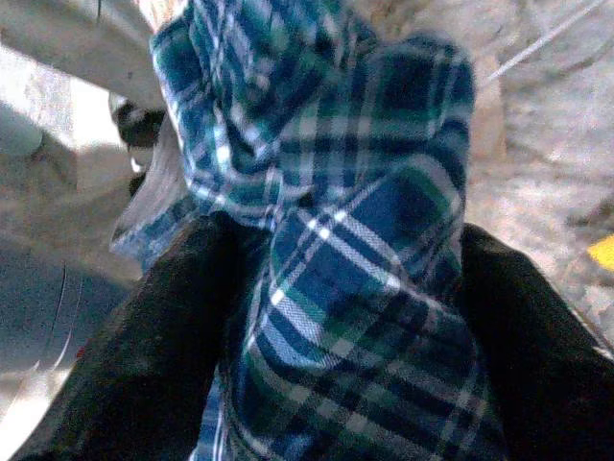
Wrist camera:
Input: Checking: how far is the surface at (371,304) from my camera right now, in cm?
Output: about 6.3 cm
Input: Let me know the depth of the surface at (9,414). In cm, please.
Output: about 73.1 cm
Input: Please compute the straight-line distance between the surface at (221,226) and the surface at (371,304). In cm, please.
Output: about 4.1 cm
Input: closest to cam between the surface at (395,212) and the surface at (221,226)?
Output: the surface at (395,212)
